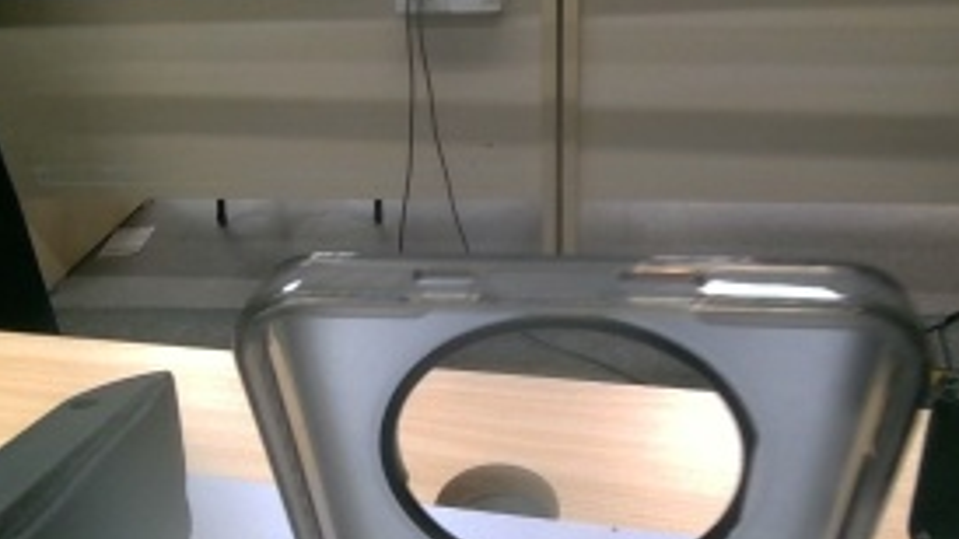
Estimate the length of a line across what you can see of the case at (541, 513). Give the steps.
True span ≈ 8.0 cm
Edge pixels: (287, 511), (875, 517)
Apparent span = sqrt((875 - 287)^2 + (517 - 511)^2) = 588 px
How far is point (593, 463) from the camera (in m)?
0.31
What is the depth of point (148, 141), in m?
1.46
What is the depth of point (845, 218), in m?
1.78
